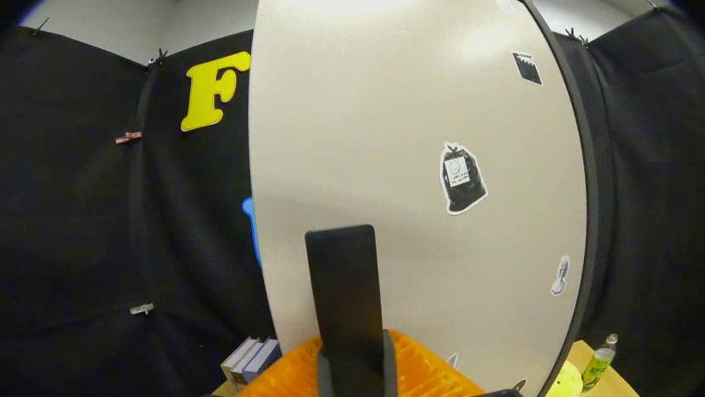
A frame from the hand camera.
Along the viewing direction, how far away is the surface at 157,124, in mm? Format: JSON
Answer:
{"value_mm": 934}
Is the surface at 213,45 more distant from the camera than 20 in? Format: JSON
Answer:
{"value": true}
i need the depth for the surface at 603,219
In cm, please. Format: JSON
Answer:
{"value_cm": 66.8}
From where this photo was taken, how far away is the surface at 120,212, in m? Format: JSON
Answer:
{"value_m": 0.864}
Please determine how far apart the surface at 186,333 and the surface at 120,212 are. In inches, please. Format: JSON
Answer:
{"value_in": 24.3}
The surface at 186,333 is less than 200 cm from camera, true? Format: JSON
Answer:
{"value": true}
